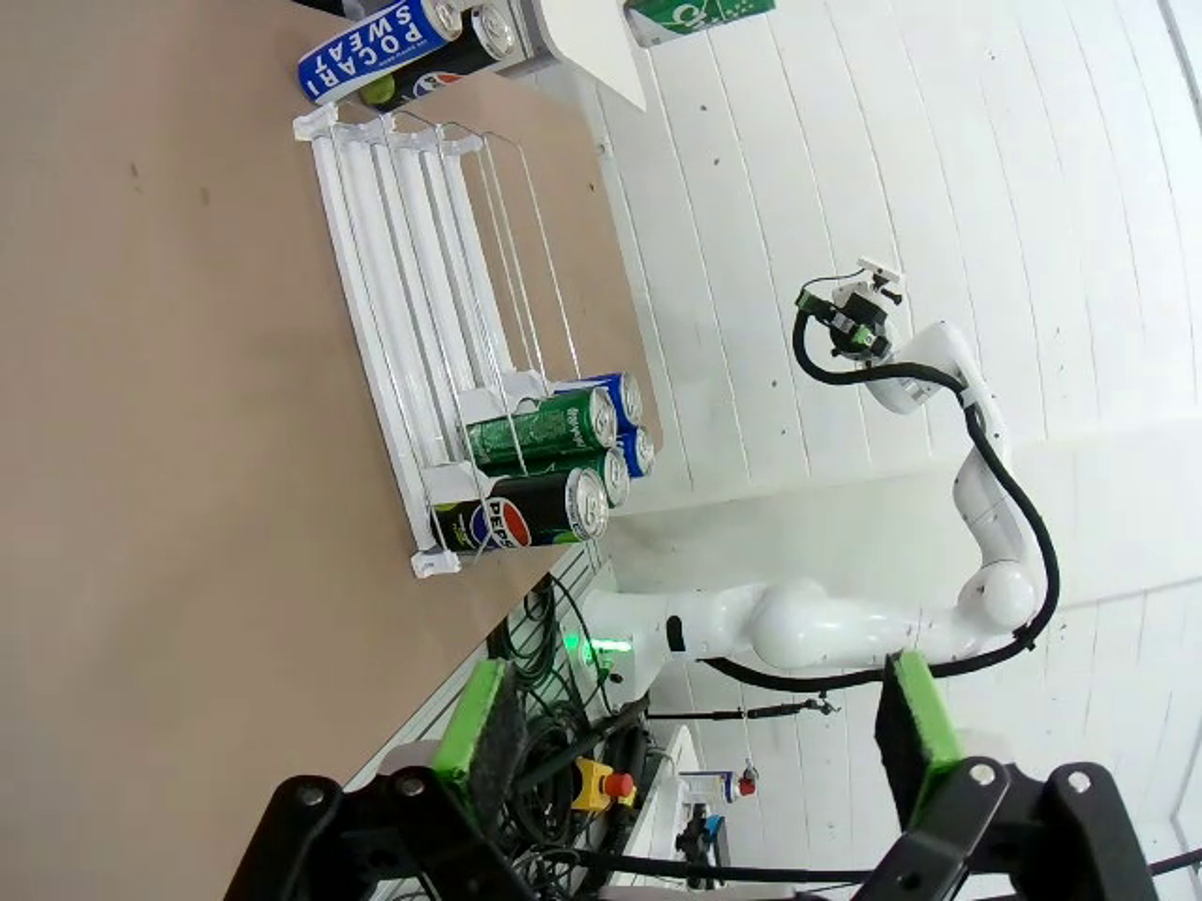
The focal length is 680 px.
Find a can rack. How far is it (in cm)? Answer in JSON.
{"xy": [410, 239], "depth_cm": 56.3}
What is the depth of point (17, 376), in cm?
24.8
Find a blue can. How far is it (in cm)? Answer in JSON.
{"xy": [410, 29], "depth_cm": 41.0}
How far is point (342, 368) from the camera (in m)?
0.481
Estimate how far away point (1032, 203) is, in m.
1.573
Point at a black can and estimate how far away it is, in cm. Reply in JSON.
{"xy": [560, 507], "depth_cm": 48.4}
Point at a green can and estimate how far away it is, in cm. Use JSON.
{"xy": [570, 423], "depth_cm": 54.3}
